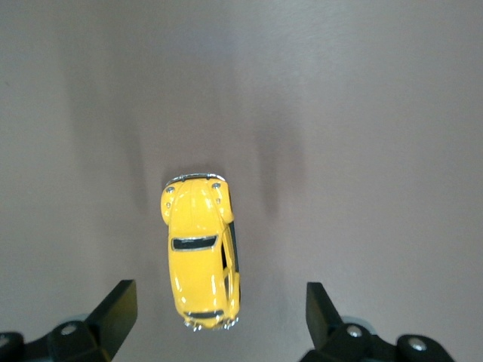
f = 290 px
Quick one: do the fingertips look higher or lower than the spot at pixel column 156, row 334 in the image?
higher

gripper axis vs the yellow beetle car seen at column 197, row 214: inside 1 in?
no

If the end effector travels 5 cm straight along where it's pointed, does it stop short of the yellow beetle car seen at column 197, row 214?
no

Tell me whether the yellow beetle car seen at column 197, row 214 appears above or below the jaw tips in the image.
above

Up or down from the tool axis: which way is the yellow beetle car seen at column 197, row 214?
up

